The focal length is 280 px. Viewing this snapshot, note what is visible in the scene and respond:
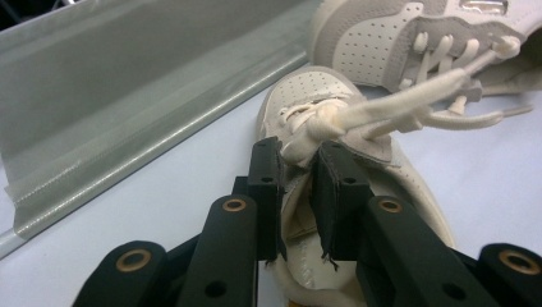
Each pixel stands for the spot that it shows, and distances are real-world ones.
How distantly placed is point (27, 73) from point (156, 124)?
0.539ft

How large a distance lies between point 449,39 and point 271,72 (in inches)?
4.80

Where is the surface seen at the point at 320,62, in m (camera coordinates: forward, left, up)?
(0.188, -0.033, 0.062)

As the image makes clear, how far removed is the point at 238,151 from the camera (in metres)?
0.187

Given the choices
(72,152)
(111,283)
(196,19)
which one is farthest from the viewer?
(196,19)

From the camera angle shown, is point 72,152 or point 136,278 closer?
point 136,278

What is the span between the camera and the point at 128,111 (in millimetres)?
215

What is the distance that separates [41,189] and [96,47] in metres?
0.162

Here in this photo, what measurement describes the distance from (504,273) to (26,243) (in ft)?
0.724

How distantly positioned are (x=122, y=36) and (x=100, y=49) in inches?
1.00

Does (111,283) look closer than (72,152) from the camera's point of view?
Yes

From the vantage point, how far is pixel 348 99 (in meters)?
0.141

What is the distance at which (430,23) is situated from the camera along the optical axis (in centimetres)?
15.6

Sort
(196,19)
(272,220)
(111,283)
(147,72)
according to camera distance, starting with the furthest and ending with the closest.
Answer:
(196,19)
(147,72)
(272,220)
(111,283)

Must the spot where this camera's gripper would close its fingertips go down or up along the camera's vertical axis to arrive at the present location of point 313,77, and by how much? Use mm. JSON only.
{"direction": "up", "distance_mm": 53}

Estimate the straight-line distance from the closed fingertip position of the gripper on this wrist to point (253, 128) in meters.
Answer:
0.090

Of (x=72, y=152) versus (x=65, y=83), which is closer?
(x=72, y=152)

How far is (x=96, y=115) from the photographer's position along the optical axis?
216mm

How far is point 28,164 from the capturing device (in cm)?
19.4

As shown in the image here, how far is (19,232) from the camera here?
0.524ft

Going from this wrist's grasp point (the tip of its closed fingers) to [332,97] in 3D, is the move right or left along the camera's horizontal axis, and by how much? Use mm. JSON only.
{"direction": "right", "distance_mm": 22}

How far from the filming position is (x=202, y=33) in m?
0.271

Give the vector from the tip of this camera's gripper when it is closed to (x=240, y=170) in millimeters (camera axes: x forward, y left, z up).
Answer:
(64, 29, -3)

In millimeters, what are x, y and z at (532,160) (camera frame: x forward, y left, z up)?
(164, -155, -4)

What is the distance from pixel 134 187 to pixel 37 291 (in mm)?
70

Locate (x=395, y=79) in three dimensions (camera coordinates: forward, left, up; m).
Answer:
(0.181, -0.082, 0.048)

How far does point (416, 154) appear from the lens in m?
0.175
